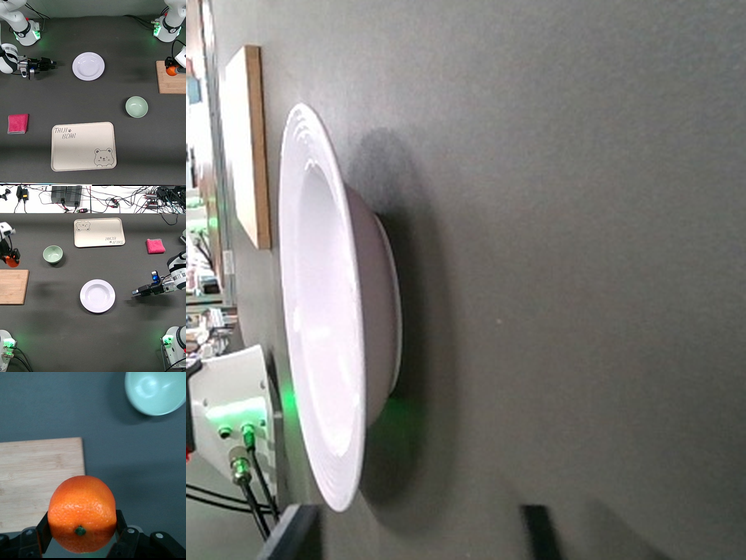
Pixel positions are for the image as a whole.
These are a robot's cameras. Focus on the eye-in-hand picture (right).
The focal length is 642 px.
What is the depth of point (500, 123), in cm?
20.3
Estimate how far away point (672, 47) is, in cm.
13.0
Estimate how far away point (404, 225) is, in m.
0.298
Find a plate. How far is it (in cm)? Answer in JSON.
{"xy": [330, 310], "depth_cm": 40.7}
